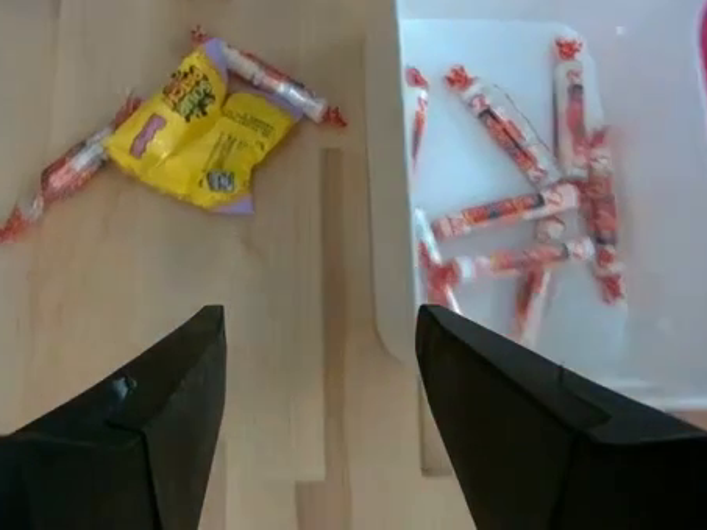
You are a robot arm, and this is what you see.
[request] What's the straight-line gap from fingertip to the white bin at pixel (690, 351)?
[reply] Around 0.172 metres to the white bin at pixel (690, 351).
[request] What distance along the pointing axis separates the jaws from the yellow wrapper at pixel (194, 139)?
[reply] 0.132 metres or so.
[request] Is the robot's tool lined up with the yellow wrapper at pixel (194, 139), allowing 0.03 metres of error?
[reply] no
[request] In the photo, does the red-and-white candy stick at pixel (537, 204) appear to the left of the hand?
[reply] no
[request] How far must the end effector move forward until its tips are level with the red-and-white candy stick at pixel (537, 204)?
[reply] 0.127 metres more.
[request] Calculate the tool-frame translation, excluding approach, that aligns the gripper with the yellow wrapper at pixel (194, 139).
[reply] To center the yellow wrapper at pixel (194, 139) on the tool axis, the gripper moves 0.052 metres to the left and 0.021 metres up.
